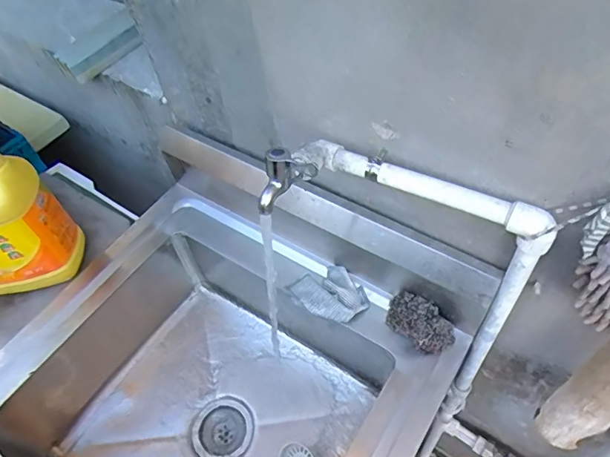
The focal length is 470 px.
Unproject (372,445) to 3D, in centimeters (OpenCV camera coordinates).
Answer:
(8.6, 27.8, 59.7)

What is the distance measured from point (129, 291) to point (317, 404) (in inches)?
14.96

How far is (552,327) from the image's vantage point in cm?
62.1

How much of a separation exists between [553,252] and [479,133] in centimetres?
17.8

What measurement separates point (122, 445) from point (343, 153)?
0.627 meters

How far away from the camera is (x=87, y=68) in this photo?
0.886m

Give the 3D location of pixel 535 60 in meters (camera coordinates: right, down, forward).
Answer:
(0.197, -0.144, 0.399)

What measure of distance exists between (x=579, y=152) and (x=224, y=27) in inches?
17.60

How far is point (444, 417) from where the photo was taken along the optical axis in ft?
3.110

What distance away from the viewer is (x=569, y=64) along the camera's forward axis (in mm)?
385

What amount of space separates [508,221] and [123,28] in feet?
2.555

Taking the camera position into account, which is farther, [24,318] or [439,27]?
[24,318]

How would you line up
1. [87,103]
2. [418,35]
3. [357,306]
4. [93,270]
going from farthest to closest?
[87,103] > [93,270] > [357,306] > [418,35]

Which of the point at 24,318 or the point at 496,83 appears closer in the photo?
the point at 496,83

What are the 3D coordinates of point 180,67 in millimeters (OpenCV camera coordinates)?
(-199, -258, 745)

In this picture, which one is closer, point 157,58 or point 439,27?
point 439,27

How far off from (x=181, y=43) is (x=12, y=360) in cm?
53.4

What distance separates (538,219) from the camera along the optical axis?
1.565 ft

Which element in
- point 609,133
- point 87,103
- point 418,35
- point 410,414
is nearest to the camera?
point 609,133

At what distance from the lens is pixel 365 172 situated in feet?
1.843

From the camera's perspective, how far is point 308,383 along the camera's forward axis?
0.838 m

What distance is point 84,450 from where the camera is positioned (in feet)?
2.585

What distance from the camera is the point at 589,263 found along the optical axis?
460 millimetres
